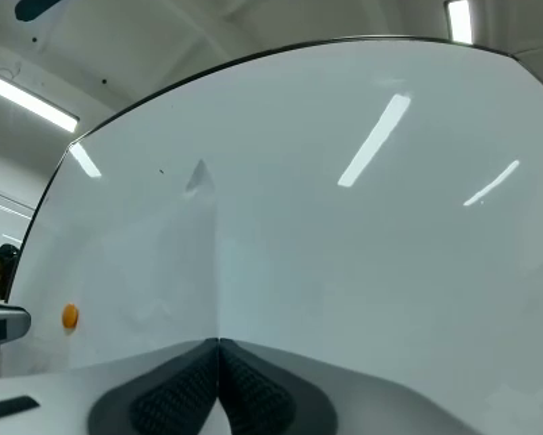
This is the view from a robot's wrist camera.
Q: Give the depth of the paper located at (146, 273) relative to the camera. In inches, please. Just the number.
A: 5.8
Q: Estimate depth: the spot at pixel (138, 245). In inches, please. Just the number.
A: 6.5
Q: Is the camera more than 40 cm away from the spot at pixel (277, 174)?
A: No
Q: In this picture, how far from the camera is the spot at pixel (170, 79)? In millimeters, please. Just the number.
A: 2123
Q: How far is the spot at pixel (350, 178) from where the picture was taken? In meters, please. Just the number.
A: 0.169
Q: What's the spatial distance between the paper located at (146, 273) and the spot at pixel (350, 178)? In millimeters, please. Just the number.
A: 189
